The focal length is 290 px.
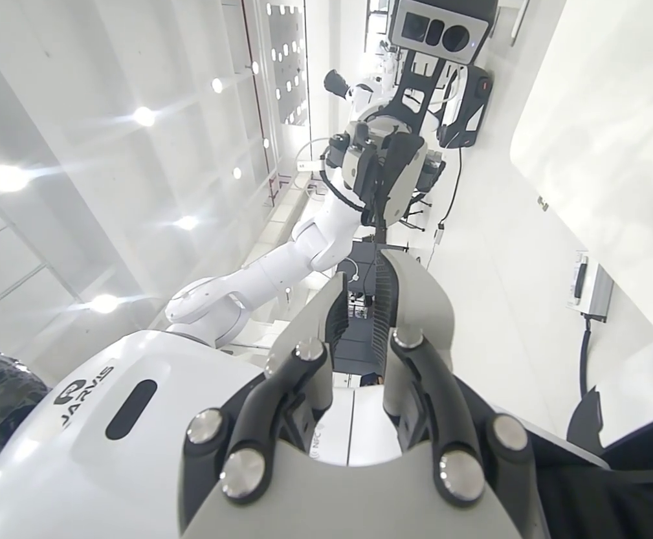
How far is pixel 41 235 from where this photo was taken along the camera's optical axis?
4.23m

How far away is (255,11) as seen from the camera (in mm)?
6184

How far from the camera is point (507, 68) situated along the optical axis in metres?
2.17

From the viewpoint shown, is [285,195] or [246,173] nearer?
[246,173]

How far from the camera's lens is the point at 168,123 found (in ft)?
17.04

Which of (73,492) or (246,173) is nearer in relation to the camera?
(73,492)

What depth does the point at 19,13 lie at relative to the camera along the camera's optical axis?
3.58 m

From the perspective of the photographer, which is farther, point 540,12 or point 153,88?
point 153,88

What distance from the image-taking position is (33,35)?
3.72 metres

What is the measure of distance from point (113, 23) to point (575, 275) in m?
6.12

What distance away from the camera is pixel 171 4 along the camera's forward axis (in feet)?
16.24

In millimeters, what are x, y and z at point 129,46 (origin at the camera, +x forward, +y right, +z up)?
(4528, -2816, 3240)

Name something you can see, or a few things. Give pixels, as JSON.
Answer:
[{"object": "thin strap", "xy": [380, 230]}]

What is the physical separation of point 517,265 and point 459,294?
3.388 ft

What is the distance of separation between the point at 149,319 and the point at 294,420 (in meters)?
6.42

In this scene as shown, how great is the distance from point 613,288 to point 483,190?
5.269 ft

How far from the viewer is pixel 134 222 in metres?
4.99

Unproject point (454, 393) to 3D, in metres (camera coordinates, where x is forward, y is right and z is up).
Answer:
(0.070, 0.033, -0.032)
